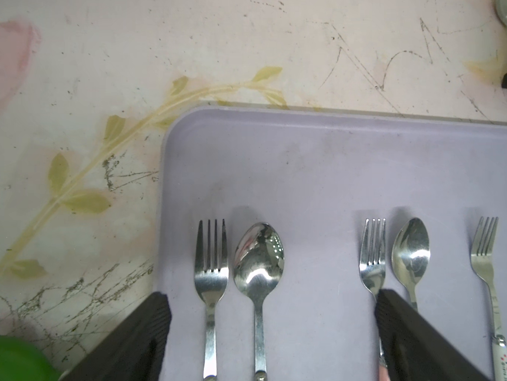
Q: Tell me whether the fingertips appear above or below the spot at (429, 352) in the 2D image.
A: above
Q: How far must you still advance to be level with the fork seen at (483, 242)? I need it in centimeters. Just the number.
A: 11.6
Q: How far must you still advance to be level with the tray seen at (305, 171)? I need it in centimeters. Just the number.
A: 12.3
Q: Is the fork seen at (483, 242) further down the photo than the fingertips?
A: no
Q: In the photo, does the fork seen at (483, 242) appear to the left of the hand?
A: no
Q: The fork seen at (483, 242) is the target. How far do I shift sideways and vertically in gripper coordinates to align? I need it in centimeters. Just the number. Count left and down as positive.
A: -19.8, 7.9
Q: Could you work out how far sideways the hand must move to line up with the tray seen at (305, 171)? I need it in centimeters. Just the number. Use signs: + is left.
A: -2.7
